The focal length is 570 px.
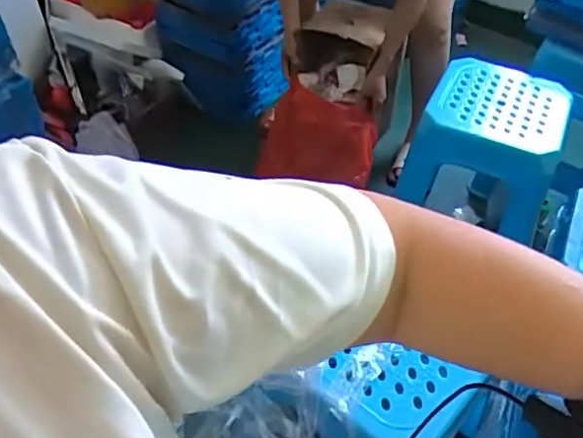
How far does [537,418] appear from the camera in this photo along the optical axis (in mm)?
322

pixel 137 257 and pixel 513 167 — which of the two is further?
pixel 513 167

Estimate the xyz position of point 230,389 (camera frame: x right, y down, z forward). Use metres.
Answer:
(-0.028, 0.078, 0.260)

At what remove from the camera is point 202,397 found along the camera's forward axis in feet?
0.837

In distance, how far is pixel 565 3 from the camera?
134.4 centimetres

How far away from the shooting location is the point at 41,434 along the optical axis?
0.626ft

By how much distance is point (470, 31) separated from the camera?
2243mm

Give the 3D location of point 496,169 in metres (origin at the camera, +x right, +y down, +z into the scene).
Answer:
(0.469, -0.113, 1.277)

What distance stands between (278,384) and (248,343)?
1.790 feet

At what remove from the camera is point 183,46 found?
1.841m

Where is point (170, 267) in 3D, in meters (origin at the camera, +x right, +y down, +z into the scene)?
(-0.045, 0.019, 0.219)

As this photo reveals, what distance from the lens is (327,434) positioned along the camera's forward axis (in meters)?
0.753

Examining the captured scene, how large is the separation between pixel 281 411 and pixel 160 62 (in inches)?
55.07

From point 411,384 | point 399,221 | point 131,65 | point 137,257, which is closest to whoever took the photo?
point 137,257

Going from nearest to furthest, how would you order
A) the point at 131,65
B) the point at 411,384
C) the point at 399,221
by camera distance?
the point at 399,221, the point at 411,384, the point at 131,65

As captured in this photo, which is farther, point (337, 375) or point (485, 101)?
point (485, 101)

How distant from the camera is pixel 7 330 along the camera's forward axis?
0.598 ft

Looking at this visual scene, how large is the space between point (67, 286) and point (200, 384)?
8.2 centimetres

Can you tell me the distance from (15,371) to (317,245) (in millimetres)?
139

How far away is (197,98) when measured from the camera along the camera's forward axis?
1951 mm

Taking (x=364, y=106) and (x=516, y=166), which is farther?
(x=364, y=106)

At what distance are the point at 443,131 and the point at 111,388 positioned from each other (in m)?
1.117

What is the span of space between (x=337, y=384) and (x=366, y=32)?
937mm
